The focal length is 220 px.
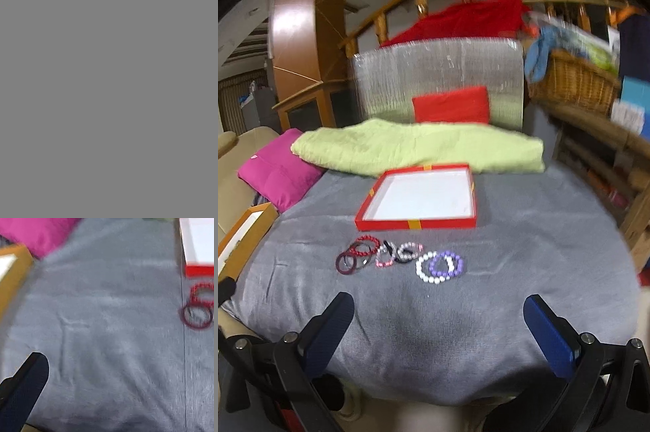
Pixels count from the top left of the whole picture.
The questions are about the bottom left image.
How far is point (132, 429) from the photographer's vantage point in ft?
0.903

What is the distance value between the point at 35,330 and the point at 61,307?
6.8cm

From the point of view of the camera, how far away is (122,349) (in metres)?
0.333

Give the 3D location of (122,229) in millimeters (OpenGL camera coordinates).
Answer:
(39, 261, -560)

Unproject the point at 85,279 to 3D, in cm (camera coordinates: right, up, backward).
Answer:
(-4.7, 9.5, -45.7)

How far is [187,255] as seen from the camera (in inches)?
16.58

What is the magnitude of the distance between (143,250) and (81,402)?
1.144 ft

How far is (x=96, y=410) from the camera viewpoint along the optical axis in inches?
11.84

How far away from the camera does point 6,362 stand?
0.390m

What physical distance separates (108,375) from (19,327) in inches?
8.55

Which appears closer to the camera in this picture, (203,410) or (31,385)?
(31,385)

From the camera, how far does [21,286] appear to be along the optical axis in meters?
0.512

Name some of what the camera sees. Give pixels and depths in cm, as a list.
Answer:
- grey cloth [112, 318]: 37.1 cm

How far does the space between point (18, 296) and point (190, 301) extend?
0.381 m

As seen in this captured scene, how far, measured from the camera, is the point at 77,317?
39.6 centimetres

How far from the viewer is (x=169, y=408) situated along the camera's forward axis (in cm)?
27.0

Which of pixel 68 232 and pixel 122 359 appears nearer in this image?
pixel 122 359

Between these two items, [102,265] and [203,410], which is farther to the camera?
[102,265]
